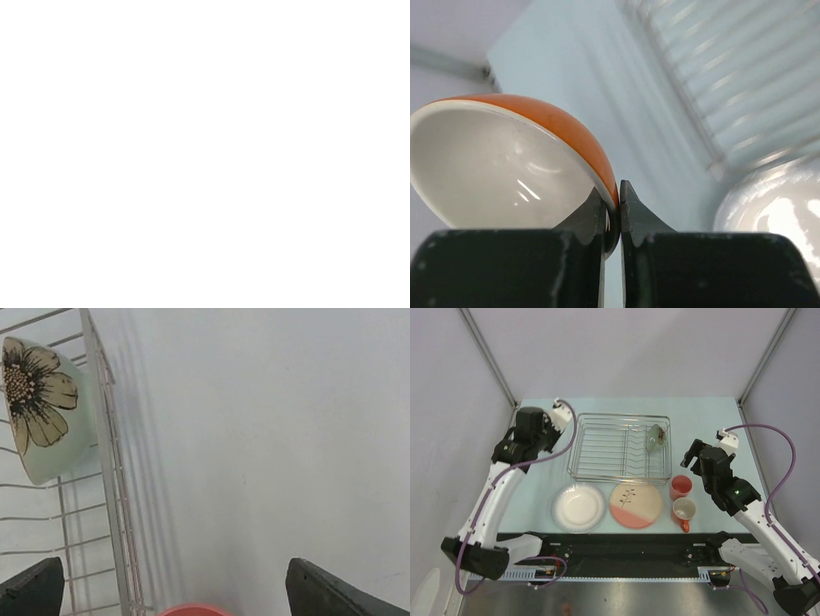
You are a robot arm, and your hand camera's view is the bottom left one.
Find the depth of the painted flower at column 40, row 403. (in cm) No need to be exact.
31cm

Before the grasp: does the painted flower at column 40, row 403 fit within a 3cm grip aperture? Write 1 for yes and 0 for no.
0

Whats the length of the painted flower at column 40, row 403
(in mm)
74mm

